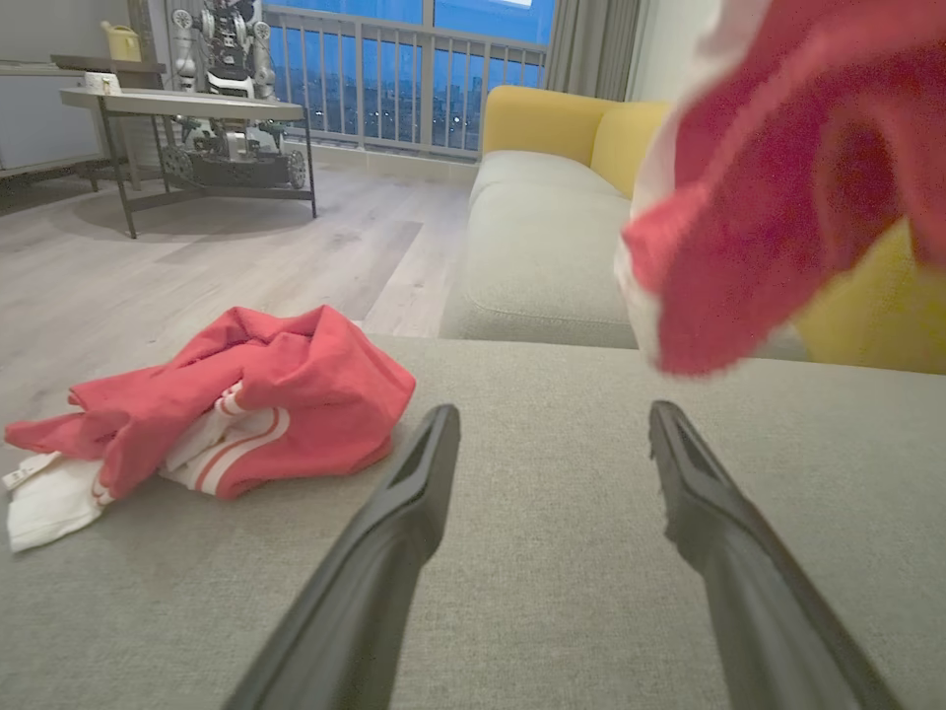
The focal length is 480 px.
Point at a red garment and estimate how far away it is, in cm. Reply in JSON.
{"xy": [295, 373], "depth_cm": 25.3}
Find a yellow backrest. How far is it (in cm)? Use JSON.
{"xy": [632, 119], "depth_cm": 182.7}
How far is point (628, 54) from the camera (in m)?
2.910
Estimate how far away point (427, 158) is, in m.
3.161
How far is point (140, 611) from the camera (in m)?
0.207
